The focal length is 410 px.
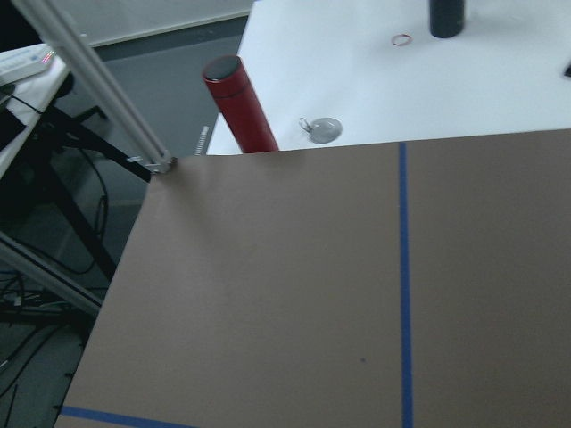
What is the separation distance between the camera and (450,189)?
51.7 cm

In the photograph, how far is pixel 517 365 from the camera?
38.6 cm

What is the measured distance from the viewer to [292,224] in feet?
1.808

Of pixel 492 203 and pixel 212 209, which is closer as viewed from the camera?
pixel 492 203

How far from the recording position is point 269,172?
2.027 feet

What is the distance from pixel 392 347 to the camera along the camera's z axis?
426 mm

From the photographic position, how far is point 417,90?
809 mm

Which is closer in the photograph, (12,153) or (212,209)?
(212,209)

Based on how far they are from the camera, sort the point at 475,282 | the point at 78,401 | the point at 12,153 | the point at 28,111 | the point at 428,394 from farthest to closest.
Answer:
the point at 28,111, the point at 12,153, the point at 78,401, the point at 475,282, the point at 428,394

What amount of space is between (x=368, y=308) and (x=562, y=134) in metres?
0.335

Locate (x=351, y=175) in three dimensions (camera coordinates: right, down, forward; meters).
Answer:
(0.092, -0.056, 0.573)

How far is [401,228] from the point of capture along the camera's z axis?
50.4 cm

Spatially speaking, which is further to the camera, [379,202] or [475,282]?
[379,202]

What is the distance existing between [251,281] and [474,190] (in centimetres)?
29.6

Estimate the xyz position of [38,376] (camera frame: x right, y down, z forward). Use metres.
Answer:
(-0.850, 0.555, 1.420)

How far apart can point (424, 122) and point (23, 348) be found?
157.4cm

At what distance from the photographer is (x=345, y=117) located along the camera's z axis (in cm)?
82.1

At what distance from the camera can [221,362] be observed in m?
0.467

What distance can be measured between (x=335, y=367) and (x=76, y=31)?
0.499 meters

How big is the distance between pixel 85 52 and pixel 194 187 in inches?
9.18

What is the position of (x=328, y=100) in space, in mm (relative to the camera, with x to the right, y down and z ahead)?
(90, -241, 864)

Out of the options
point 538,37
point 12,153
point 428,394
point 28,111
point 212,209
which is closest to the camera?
point 428,394

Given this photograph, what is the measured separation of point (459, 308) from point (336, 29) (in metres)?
0.794
